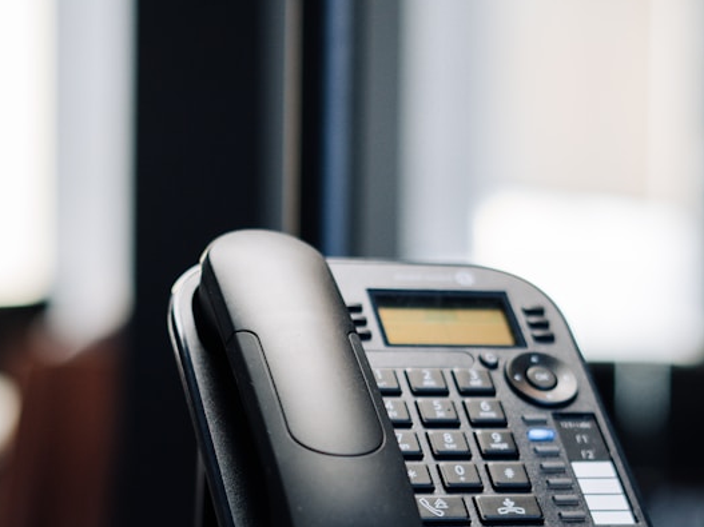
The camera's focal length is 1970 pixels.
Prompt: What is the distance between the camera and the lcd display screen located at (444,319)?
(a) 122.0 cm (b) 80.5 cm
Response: b

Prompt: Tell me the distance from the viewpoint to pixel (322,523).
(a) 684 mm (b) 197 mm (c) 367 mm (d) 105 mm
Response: a

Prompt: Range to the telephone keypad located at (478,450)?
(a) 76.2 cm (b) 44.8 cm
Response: a

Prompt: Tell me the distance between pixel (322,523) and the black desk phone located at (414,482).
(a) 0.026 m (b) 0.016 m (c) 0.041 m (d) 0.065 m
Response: d

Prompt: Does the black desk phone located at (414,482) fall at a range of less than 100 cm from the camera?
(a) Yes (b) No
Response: a

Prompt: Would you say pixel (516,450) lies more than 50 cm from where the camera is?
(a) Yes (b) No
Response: a

